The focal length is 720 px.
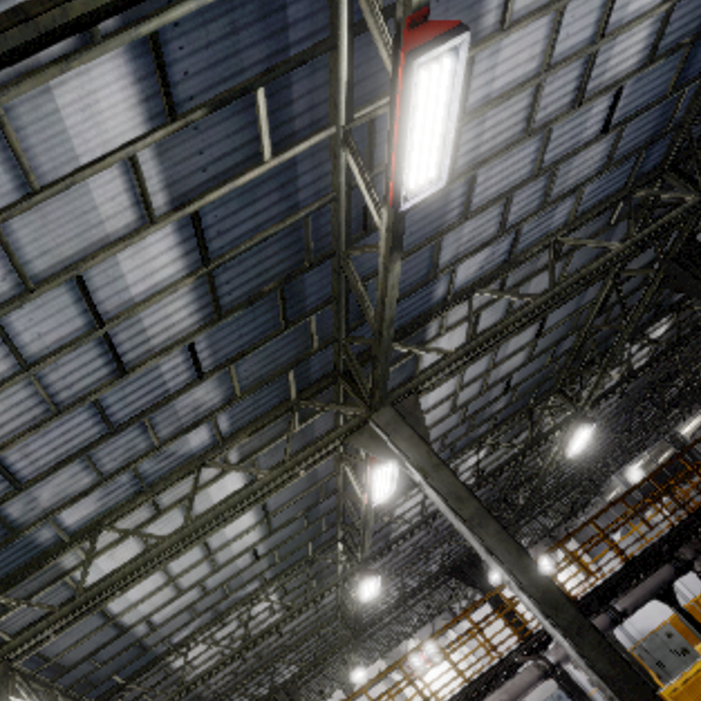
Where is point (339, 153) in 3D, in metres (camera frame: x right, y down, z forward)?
(-0.18, -2.12, 8.67)

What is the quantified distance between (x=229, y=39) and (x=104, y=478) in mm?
5946

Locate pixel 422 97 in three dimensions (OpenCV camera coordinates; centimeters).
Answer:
(57, -209, 681)

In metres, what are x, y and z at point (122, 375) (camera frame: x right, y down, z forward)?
(-2.86, 0.34, 8.77)

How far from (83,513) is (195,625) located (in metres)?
7.70

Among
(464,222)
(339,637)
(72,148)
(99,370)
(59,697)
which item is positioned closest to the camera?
(72,148)

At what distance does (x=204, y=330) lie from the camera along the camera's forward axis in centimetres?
928

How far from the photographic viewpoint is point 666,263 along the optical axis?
16.0 m

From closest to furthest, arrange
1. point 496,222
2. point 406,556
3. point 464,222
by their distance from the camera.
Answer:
point 464,222 → point 496,222 → point 406,556

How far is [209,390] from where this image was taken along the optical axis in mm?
10350

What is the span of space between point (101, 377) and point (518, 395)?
44.3 ft

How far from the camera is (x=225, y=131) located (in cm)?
760

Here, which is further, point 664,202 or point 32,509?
point 664,202

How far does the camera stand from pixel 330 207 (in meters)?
9.47

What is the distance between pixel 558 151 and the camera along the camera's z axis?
12.3 metres

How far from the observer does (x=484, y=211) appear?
11891mm

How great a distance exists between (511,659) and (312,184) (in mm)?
11890

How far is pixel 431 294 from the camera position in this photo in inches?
502

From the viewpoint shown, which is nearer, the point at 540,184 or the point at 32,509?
the point at 32,509

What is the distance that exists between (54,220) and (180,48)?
6.19 feet

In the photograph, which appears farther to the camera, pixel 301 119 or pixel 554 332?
pixel 554 332

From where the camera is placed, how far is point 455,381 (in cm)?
1628

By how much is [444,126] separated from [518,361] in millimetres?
11356
